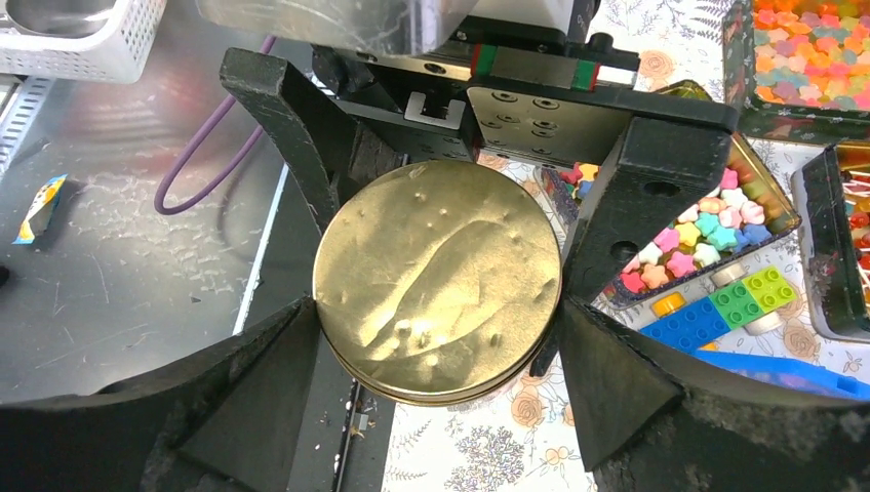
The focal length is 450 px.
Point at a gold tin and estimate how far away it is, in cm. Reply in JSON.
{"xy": [439, 265], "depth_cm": 14.3}
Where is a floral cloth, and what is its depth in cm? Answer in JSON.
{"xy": [493, 445], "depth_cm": 38.0}
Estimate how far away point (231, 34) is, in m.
0.567
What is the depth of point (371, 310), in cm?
14.0
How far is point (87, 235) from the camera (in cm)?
47.8
